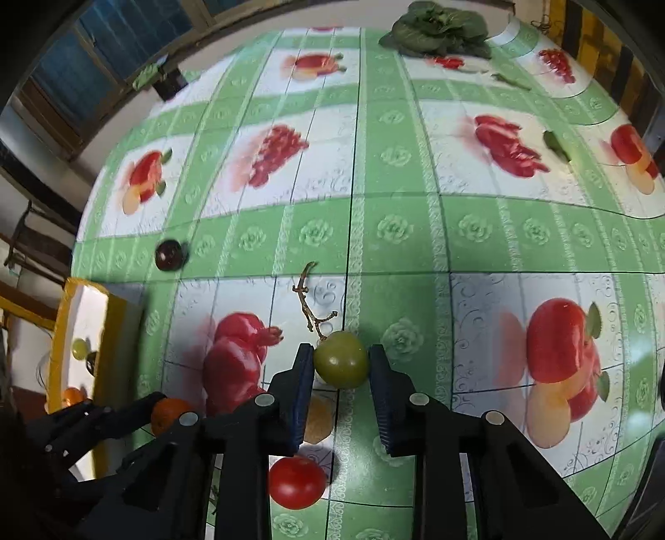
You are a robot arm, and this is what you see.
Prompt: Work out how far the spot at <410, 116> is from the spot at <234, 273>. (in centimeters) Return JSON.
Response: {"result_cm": 20.6}

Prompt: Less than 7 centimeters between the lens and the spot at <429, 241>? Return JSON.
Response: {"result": false}

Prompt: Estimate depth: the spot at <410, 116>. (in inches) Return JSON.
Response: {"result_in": 7.6}

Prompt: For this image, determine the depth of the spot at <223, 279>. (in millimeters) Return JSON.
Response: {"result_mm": 173}

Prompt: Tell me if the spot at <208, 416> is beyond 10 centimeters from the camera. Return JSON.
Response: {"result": true}

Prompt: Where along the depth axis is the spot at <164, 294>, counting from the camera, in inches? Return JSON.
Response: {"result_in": 7.3}

